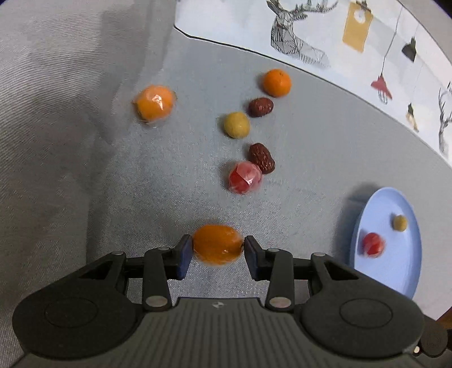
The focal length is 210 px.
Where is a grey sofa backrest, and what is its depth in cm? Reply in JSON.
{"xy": [56, 85], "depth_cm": 8.0}
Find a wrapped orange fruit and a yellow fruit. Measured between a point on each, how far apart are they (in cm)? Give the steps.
Wrapped orange fruit: pixel (217, 245), depth: about 14.3 cm
Yellow fruit: pixel (236, 124), depth: about 20.8 cm
Offset across the image: about 10.6 cm
Depth offset = 20.8 - 14.3 = 6.5 cm
Distance = sqrt(offset across the image^2 + depth offset^2) = sqrt(10.6^2 + 6.5^2) = 12.4 cm
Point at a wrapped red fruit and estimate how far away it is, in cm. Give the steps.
Location: (244, 177)
Opposite edges: (236, 193), (252, 163)
Span in pixels = sqrt((252 - 236)^2 + (193 - 163)^2) = 34 px
True span: about 3.2 cm
Depth = focal length * true span / span in pixels = 210 * 3.2 / 34 = 19.8 cm
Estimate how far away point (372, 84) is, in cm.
31.7
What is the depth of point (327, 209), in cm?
22.8
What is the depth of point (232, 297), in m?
0.18
